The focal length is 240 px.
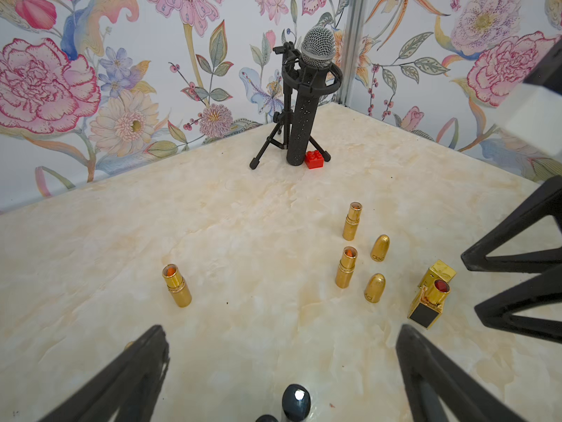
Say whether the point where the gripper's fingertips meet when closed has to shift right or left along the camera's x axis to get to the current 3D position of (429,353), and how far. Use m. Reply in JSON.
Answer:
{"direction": "right", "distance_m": 0.047}

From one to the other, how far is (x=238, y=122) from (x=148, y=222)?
0.368 m

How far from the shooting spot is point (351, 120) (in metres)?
0.682

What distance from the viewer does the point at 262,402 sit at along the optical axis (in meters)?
0.227

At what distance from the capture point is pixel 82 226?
0.383 meters

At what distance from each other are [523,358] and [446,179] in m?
0.317

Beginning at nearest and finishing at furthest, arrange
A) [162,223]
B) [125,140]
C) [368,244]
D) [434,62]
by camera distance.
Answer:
[368,244] < [162,223] < [125,140] < [434,62]

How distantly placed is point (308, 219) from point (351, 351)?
0.630ft

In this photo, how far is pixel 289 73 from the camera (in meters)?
0.374

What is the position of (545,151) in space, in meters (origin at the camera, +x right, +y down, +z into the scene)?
(0.112, -0.024, 0.099)

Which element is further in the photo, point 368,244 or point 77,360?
point 368,244

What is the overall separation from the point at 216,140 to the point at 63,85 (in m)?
0.304

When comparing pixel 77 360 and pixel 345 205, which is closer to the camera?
pixel 77 360

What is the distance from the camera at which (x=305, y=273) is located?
1.065 feet

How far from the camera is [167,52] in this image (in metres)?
0.466

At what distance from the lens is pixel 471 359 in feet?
0.828

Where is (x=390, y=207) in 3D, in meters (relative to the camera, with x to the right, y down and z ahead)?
(0.195, -0.007, 0.420)

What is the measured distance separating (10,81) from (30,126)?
6.6cm

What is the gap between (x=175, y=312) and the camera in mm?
287

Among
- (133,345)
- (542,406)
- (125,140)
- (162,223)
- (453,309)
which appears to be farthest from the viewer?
(125,140)

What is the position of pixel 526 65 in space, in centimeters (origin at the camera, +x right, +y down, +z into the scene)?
(50.0, -27.8, 47.1)

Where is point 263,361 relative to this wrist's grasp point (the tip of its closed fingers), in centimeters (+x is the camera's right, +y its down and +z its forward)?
(-1.9, 9.9, 15.5)

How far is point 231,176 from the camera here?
19.06 inches

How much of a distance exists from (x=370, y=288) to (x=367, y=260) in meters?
0.061

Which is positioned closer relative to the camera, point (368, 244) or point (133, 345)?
point (133, 345)

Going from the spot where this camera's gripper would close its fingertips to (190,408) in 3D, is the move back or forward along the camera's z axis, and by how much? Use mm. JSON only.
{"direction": "forward", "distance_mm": 128}

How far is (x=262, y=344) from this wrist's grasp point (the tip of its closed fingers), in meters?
0.189
